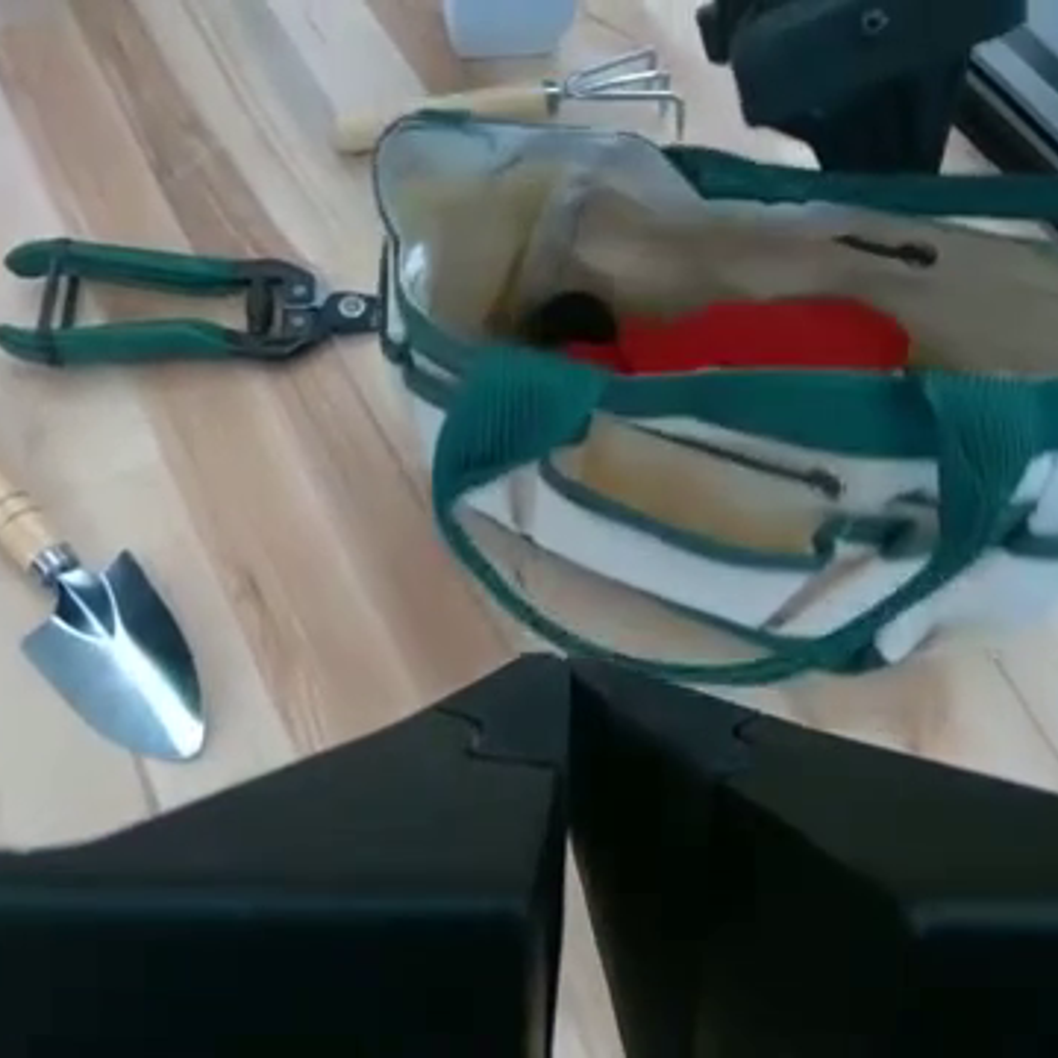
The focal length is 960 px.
**Question:** To pick up the silver trowel blade at <104, 648>, how wide is it across?
A) 0.9 in B) 0.5 in C) 1.5 in D) 2.8 in
**Answer:** C

**Question:** How long is the silver trowel blade at <104, 648> at its longest point?
A) 4.3 in B) 2.9 in
**Answer:** B

**Question:** Estimate depth: the silver trowel blade at <104, 648>.
A) 6.6 in B) 12.1 in
**Answer:** B

